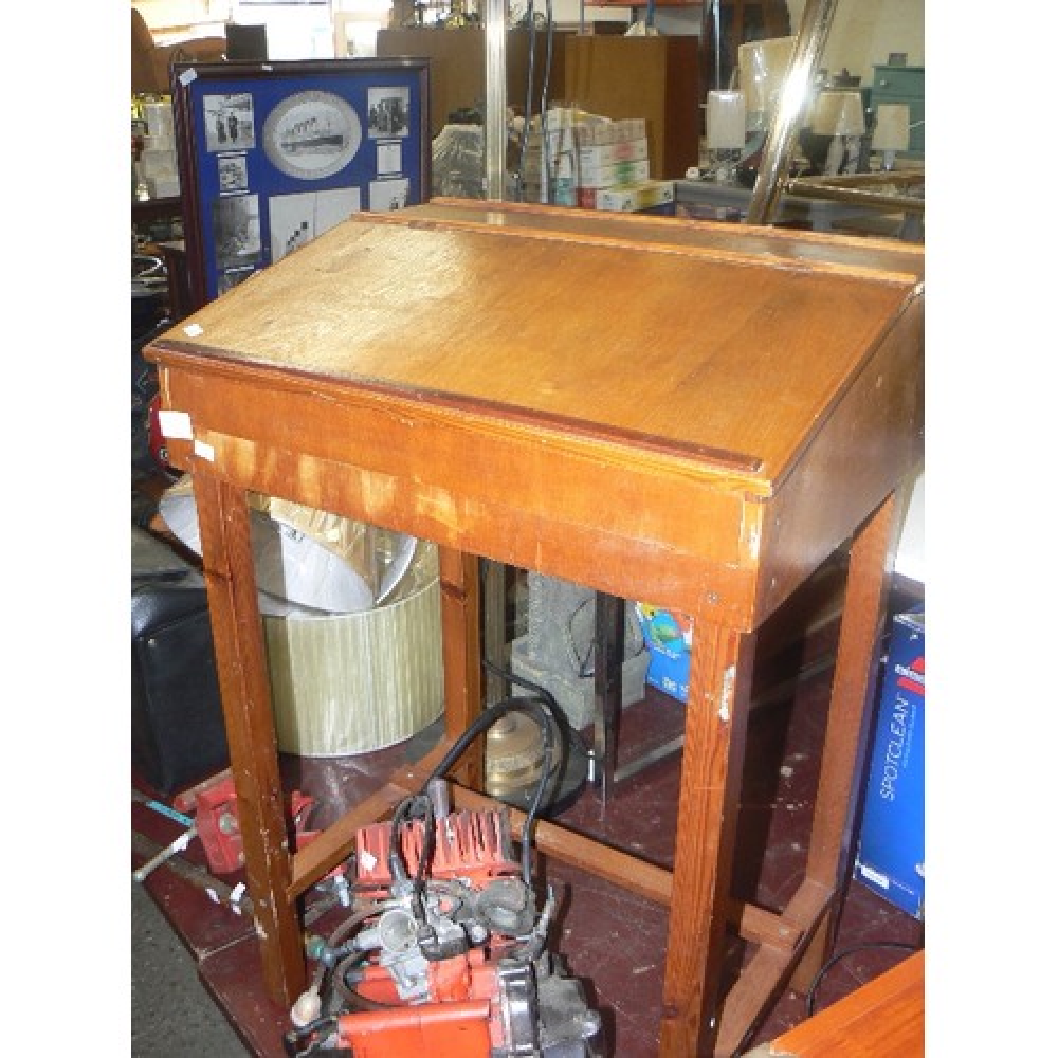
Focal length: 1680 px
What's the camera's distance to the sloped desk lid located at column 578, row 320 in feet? Around 5.2 ft
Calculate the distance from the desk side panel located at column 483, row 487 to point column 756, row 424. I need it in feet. Around 0.9 ft
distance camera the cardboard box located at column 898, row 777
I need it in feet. Around 7.1 ft
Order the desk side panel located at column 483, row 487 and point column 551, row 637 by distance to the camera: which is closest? The desk side panel located at column 483, row 487
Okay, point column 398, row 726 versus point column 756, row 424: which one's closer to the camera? Point column 756, row 424
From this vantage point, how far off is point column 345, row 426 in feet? Around 5.2 ft
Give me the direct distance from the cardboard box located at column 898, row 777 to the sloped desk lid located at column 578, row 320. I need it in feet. Around 2.9 ft
